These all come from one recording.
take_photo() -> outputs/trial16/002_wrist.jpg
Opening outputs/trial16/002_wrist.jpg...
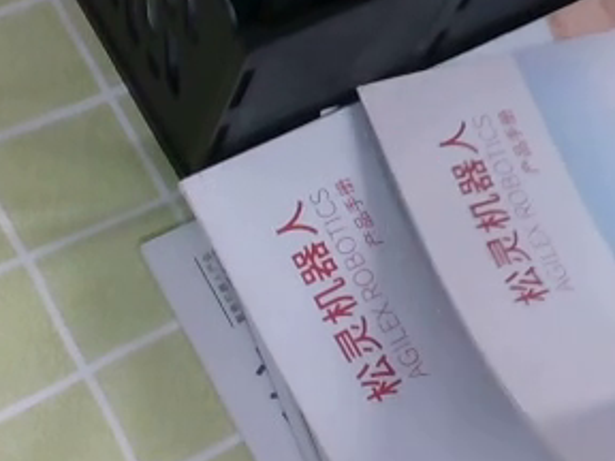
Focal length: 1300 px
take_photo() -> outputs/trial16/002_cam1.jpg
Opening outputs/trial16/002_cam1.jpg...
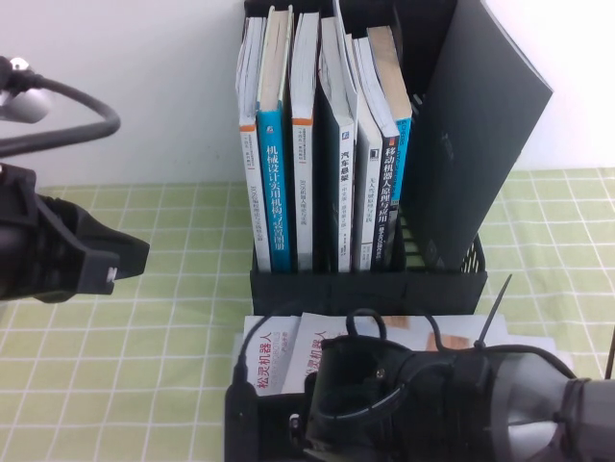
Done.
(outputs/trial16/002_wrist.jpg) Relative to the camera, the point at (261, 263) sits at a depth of 40.3 cm.
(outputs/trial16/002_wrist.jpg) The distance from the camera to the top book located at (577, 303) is 41.8 cm.
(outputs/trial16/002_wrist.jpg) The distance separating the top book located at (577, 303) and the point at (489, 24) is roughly 10.1 cm.
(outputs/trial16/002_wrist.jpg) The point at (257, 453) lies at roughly 41.2 cm from the camera.
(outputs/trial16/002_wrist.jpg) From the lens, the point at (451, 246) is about 41.5 cm away.
